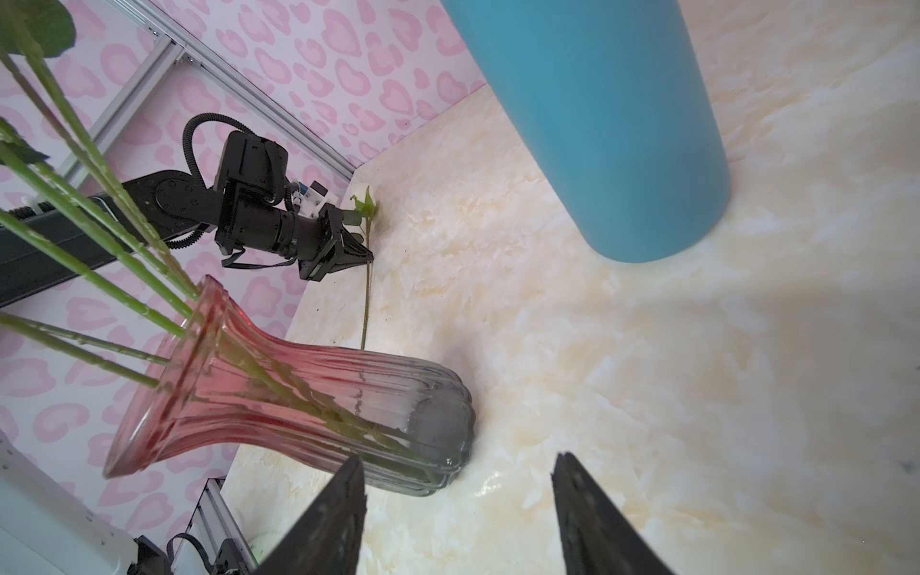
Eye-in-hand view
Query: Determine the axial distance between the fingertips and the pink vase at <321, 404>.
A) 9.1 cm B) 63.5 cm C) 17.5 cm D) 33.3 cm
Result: A
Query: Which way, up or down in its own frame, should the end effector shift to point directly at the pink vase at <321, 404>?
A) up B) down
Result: B
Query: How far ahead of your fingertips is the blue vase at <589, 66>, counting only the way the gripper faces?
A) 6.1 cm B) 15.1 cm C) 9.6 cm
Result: C
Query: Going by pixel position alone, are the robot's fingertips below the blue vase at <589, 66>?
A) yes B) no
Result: A
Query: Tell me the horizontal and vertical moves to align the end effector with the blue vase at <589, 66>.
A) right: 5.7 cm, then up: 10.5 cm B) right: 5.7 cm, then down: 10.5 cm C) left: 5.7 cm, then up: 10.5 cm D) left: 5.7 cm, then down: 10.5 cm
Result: A
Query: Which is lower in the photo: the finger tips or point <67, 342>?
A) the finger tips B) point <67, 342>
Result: A
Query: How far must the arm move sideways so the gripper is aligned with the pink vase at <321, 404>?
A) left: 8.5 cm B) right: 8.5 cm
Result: A
